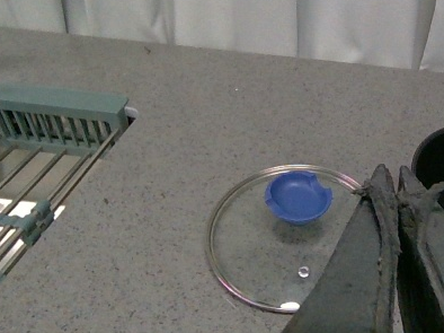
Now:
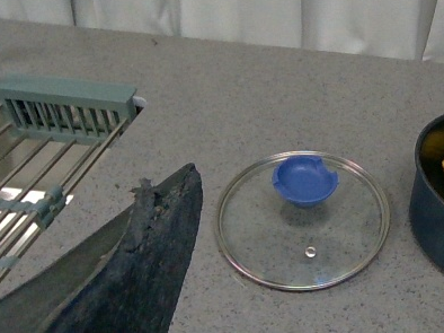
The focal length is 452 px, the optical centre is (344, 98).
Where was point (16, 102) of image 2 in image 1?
[5, 112]
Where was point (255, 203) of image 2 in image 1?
[247, 219]
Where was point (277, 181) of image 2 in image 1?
[270, 198]
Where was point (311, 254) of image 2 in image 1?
[304, 274]
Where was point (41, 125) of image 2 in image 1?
[30, 136]
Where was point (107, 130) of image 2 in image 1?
[98, 140]
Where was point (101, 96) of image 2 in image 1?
[93, 106]
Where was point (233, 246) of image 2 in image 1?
[224, 265]
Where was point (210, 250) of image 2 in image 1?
[200, 268]
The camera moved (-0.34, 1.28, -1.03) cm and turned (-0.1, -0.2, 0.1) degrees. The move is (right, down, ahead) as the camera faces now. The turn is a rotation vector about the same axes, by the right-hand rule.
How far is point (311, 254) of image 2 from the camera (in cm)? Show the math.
In image 1: (304, 274)
Lens distortion: small
Without the rotation = (304, 274) rotated by (0.1, 0.2, -0.1) degrees = (306, 273)
Disparity in y = 273 - 254 = 19 px
Pixels from centre = 273 - 98 = 175 px
Depth = (focal length * move down - pixels from centre * move ahead) / disparity = (452 * 1.28 - 175 * (-1.03)) / 19 = (578.56 - (-180.25)) / 19 = 758.81 / 19 = 39.9 cm
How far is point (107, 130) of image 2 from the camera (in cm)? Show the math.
In image 1: (98, 140)
Lens distortion: small
Without the rotation = (98, 140) rotated by (0.1, 0.2, -0.1) degrees = (100, 140)
Disparity in y = 140 - 130 = 10 px
Pixels from centre = 140 - 98 = 42 px
Depth = (focal length * move down - pixels from centre * move ahead) / disparity = (452 * 1.28 - 42 * (-1.03)) / 10 = (578.56 - (-43.26)) / 10 = 621.82 / 10 = 62.2 cm
